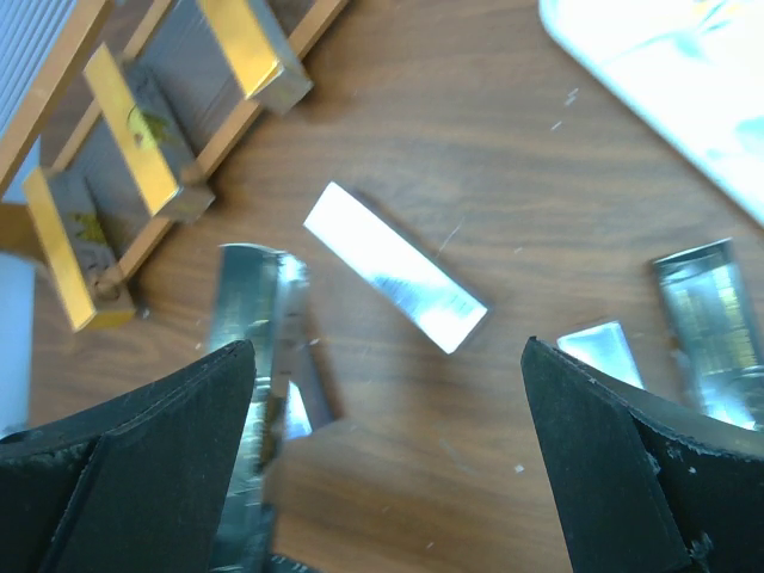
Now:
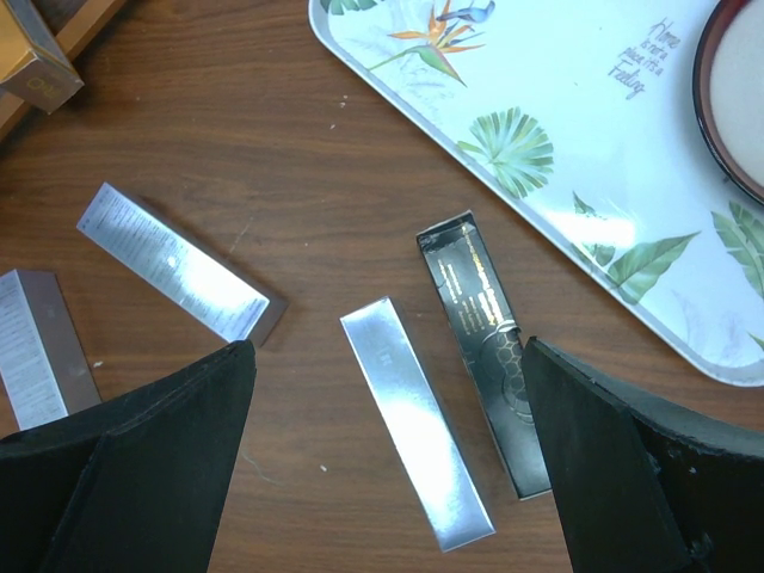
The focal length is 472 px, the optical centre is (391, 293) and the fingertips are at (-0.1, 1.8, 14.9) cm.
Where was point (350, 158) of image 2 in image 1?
[573, 161]
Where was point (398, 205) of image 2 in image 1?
[624, 216]
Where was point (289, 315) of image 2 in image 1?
[495, 320]
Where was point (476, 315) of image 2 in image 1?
[723, 355]
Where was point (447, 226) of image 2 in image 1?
[694, 254]
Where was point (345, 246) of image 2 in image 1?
[561, 255]
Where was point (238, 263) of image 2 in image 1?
[447, 262]
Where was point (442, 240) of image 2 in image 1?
[687, 270]
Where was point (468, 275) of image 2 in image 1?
[716, 311]
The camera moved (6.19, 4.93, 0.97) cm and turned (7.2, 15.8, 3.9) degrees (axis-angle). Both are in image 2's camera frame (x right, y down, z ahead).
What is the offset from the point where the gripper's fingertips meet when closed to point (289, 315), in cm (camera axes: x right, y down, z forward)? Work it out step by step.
Match in image 1: (495, 320)
Lens distortion: small
Corrected for the turn = (495, 320) rotated by (-7.2, -15.8, -3.9) degrees = (367, 377)
Shift in x = 367 − 289 = 78 px
Pixels from centre = 367 − 391 = -24 px
Depth = (focal length × move right − pixels from centre × move ahead) / shift = (472 × 6.19 − (-24) × 0.97) / 78 = (2921.68 − (-23.28)) / 78 = 2944.96 / 78 = 37.8 cm
Right of the camera = (x − centre x) × depth / focal length = (289 − 391) × 37.8 / 472 = -8.2 cm
Down from the camera = (y − centre y) × depth / focal length = (315 − 293) × 37.8 / 472 = 1.8 cm
From the fingertips = (right, down, depth) − fingertips = (-8.2, 1.8, 37.8) − (-0.1, 1.8, 14.9) = (-8.1, 0.0, 22.9) cm
Between the fingers? no
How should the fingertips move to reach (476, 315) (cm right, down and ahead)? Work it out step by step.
Match in image 1: (723, 355)
Lens distortion: small
Corrected for the turn = (723, 355) rotated by (-7.2, -15.8, -3.9) degrees = (566, 388)
Shift in x = 566 − 476 = 90 px
Pixels from centre = 566 − 391 = 175 px
Depth = (focal length × move right − pixels from centre × move ahead) / shift = (472 × 6.19 − 175 × 0.97) / 90 = (2921.68 − 169.75) / 90 = 2751.93 / 90 = 30.6 cm
Right of the camera = (x − centre x) × depth / focal length = (476 − 391) × 30.6 / 472 = 5.5 cm
Down from the camera = (y − centre y) × depth / focal length = (315 − 293) × 30.6 / 472 = 1.4 cm
From the fingertips = (right, down, depth) − fingertips = (5.5, 1.4, 30.6) − (-0.1, 1.8, 14.9) = (5.6, -0.4, 15.7) cm
Between the fingers? no
